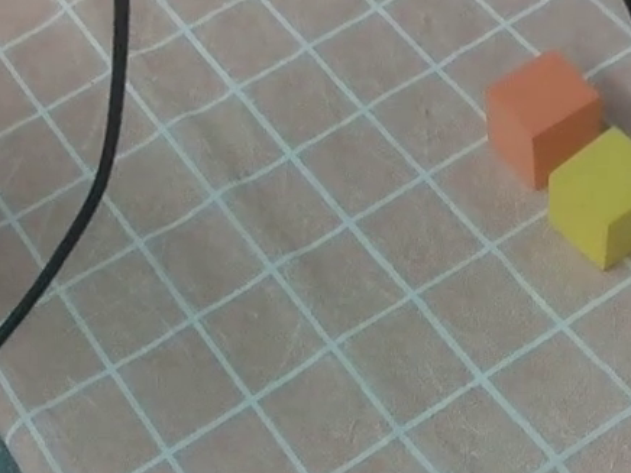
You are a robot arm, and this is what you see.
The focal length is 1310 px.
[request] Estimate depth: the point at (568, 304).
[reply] Its depth is about 535 mm.
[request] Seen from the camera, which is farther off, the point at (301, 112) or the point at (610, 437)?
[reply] I think the point at (301, 112).
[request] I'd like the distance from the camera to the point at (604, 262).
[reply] Looks like 536 mm.
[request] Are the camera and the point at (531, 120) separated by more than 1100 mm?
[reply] No.
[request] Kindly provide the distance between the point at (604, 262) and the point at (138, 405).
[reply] That's roughly 200 mm.
